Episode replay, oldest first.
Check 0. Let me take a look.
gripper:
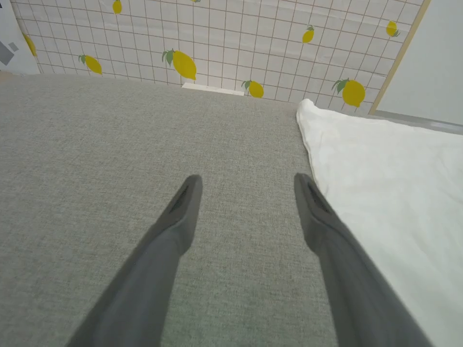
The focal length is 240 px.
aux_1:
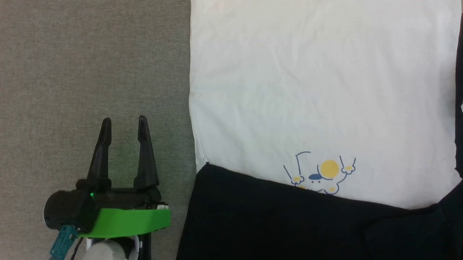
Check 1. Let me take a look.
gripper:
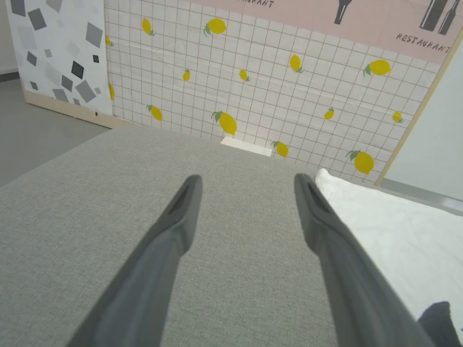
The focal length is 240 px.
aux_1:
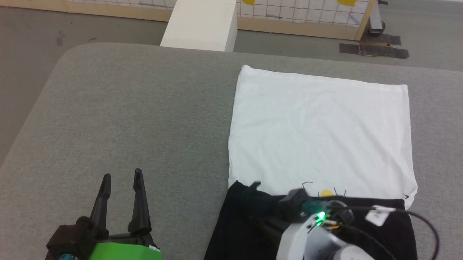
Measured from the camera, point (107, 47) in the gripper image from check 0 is 814mm away.
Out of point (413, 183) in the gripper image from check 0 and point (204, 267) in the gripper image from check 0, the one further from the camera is point (413, 183) in the gripper image from check 0.
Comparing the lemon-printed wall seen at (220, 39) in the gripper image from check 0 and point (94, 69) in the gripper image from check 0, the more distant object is point (94, 69) in the gripper image from check 0.
